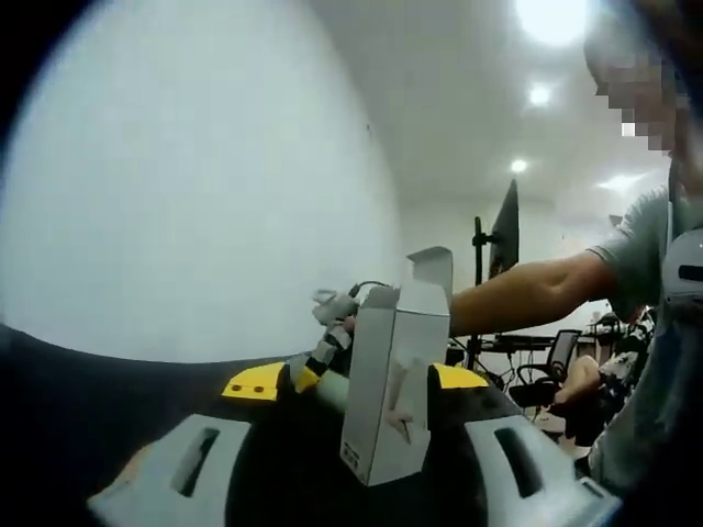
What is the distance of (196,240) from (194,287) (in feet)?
0.343

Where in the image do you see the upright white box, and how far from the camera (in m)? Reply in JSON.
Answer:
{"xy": [390, 384], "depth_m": 0.182}

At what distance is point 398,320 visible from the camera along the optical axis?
189 mm

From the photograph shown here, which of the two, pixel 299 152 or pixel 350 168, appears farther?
pixel 350 168

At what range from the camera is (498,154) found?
1.734 metres

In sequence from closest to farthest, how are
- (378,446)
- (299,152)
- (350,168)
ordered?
(378,446) < (299,152) < (350,168)

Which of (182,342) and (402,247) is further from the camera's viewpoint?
(402,247)

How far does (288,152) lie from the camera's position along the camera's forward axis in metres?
0.749

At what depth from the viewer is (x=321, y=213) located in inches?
39.07

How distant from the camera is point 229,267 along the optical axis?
538mm

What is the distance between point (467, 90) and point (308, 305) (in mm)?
1796

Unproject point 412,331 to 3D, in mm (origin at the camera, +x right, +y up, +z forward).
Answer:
(49, -59, 194)

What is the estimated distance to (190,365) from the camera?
0.380 metres

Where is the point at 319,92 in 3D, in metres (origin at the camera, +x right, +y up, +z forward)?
(-0.183, 0.839, 0.906)

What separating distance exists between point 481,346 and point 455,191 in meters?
2.050

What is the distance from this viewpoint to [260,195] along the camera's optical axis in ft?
2.111

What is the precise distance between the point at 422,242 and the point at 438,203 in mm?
527

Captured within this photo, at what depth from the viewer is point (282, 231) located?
0.753 m
